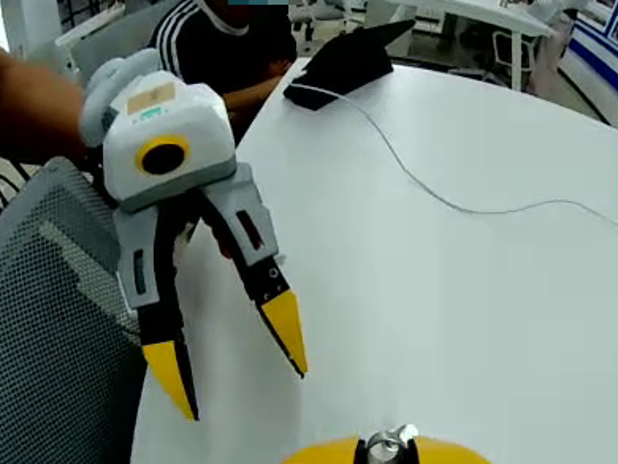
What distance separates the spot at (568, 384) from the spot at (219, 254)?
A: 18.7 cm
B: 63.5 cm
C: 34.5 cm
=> C
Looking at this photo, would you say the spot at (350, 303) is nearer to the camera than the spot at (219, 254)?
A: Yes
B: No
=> A
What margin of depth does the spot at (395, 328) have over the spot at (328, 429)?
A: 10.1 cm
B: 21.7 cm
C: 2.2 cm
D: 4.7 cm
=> D
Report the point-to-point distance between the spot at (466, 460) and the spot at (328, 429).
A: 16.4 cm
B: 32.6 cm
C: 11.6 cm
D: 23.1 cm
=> A
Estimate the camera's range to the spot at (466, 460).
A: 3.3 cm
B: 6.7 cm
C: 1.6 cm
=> B
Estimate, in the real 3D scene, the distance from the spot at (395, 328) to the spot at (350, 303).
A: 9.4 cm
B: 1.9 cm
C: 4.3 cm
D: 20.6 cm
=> C
